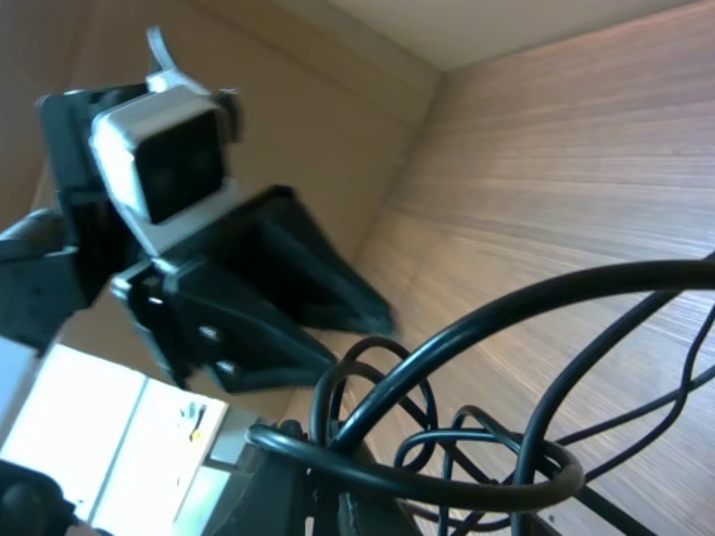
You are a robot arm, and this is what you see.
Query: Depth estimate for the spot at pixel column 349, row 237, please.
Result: 95.2 cm.
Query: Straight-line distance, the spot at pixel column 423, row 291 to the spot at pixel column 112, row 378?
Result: 218.0 cm.
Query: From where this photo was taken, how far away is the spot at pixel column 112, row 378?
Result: 233.9 cm.
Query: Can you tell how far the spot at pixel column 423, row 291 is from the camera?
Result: 69.2 cm.
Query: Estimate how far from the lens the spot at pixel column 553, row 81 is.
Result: 60.1 cm.
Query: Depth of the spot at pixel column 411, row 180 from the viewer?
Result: 87.6 cm.
